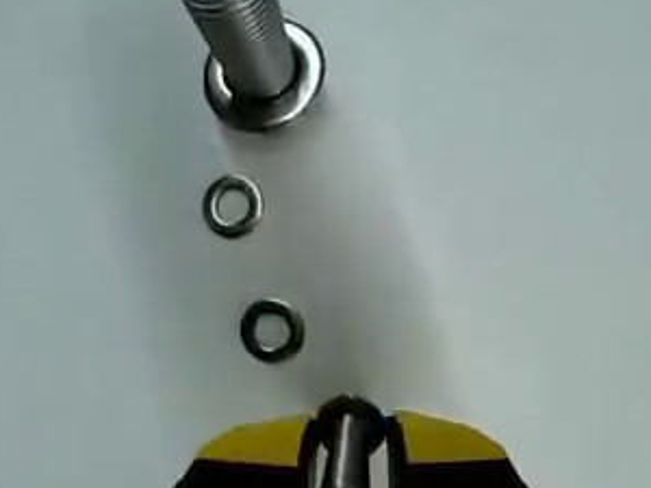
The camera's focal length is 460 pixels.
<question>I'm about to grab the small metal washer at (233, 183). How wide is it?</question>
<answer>About 1.9 cm.</answer>
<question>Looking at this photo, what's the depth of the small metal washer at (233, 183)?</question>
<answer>About 14.1 cm.</answer>
